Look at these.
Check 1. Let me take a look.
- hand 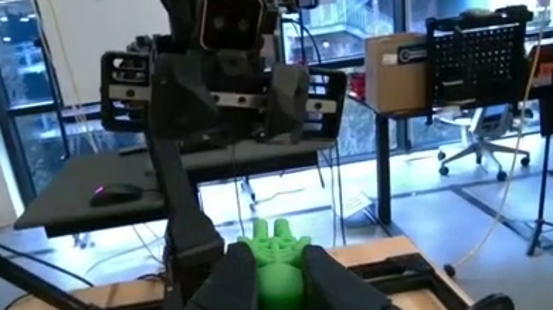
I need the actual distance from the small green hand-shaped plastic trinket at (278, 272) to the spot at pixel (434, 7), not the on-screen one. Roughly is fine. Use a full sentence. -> Measured in 3D, the distance from the small green hand-shaped plastic trinket at (278, 272) to the spot at pixel (434, 7) is 4.0m.
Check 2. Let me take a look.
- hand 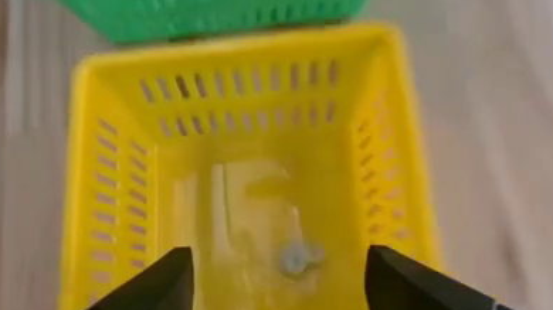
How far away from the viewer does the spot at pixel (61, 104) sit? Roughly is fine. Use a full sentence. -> The spot at pixel (61, 104) lies at roughly 0.2m from the camera.
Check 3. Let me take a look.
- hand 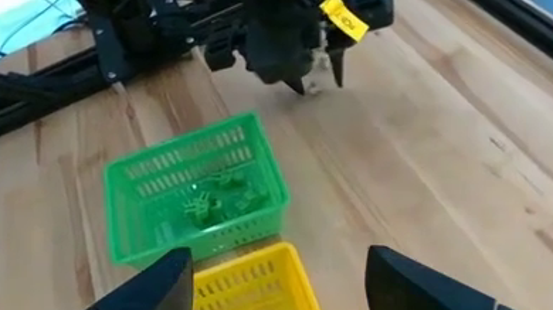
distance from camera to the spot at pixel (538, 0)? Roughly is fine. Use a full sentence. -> The spot at pixel (538, 0) sits 1.8m from the camera.
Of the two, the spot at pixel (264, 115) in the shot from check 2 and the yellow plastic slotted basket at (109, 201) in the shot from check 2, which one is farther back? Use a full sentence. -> Of the spot at pixel (264, 115) in the shot from check 2 and the yellow plastic slotted basket at (109, 201) in the shot from check 2, the camera is farther from the spot at pixel (264, 115) in the shot from check 2.
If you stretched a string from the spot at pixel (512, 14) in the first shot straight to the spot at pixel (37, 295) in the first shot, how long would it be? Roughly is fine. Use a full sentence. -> The distance from the spot at pixel (512, 14) in the first shot to the spot at pixel (37, 295) in the first shot is 2.4m.
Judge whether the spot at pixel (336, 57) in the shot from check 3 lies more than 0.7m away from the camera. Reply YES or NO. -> NO.
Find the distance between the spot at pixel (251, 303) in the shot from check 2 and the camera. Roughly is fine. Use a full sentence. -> The spot at pixel (251, 303) in the shot from check 2 appears at a camera distance of 0.2m.
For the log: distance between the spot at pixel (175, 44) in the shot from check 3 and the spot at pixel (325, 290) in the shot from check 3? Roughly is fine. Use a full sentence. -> The direct distance between the spot at pixel (175, 44) in the shot from check 3 and the spot at pixel (325, 290) in the shot from check 3 works out to 0.4m.
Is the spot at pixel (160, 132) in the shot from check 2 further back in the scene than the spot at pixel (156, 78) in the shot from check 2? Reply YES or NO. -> YES.
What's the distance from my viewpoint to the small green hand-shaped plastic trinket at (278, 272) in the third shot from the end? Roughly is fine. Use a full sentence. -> Judging by eye, the small green hand-shaped plastic trinket at (278, 272) in the third shot from the end is 0.1m from the camera.
